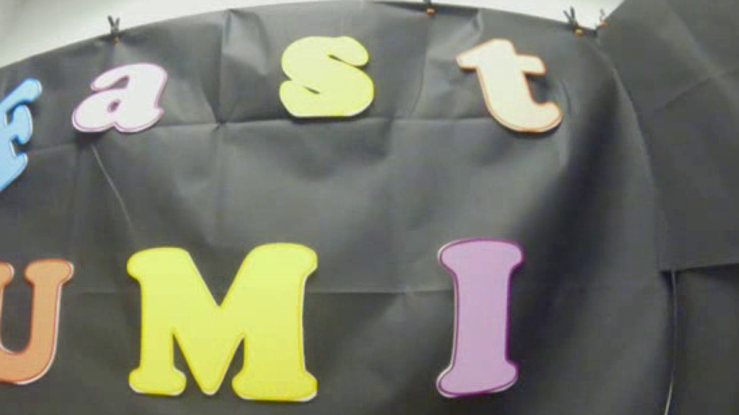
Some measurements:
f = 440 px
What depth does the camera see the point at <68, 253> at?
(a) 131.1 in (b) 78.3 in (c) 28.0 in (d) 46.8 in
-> c
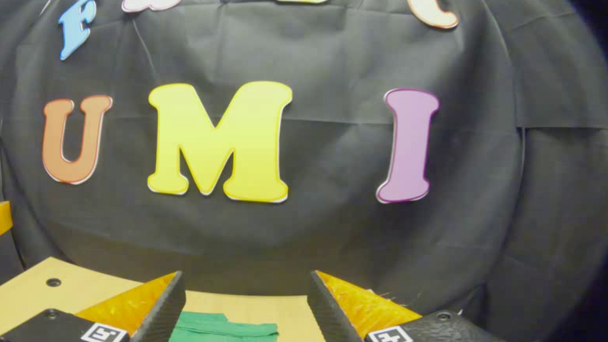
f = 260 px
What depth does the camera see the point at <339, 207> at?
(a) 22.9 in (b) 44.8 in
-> a
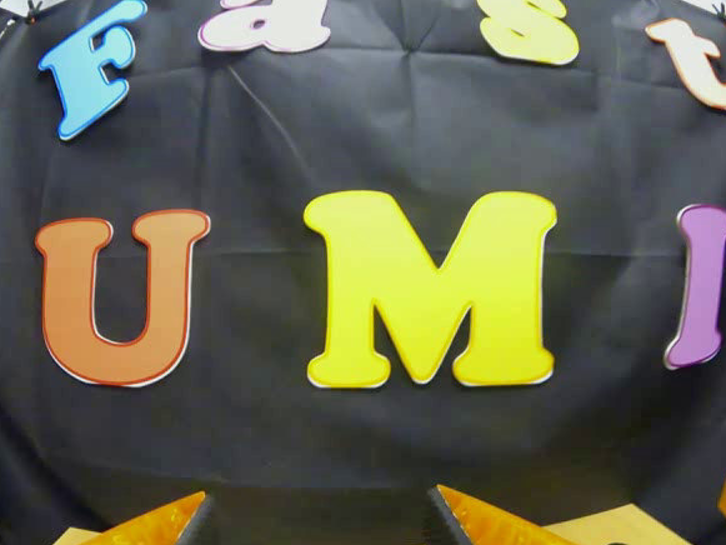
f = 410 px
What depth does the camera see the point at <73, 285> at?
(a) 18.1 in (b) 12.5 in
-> a
